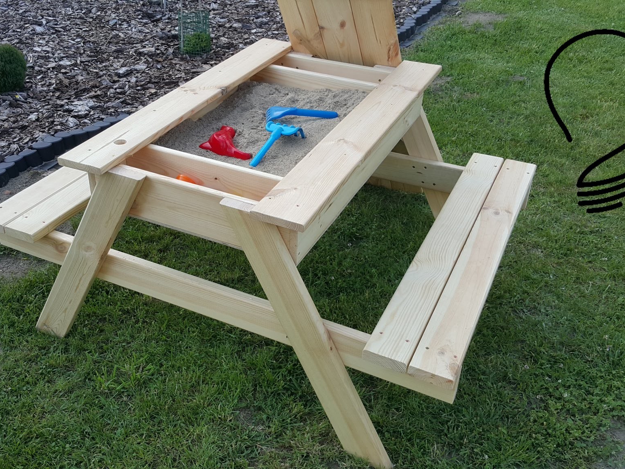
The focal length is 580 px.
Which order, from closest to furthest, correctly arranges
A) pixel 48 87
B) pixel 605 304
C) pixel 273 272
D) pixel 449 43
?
pixel 273 272, pixel 605 304, pixel 48 87, pixel 449 43

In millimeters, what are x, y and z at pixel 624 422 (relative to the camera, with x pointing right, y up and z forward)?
(1155, -699, 2232)

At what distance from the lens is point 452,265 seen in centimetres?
211

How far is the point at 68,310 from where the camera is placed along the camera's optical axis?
7.58ft

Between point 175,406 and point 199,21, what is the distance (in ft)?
12.0

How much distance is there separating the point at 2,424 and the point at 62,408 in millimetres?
208

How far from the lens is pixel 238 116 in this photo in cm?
262

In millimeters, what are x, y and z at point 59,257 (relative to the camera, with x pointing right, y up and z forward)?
(-1021, -94, 2278)

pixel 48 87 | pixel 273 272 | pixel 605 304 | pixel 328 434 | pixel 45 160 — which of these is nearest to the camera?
pixel 273 272

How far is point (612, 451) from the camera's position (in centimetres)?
212

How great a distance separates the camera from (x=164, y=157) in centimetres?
207

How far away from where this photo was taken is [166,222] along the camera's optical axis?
1.96 m

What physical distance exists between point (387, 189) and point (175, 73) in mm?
2188

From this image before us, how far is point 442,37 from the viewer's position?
5608mm

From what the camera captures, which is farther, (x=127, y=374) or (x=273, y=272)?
(x=127, y=374)

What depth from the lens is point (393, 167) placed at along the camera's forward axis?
120 inches

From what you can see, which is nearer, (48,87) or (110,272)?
(110,272)

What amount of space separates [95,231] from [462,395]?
1.51 m

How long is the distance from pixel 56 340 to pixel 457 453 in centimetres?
165

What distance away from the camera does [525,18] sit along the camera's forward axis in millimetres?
6088

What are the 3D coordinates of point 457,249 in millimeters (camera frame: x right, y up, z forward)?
(535, -55, 2178)

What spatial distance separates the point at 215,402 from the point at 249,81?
5.12ft

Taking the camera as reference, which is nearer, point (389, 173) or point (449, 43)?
point (389, 173)
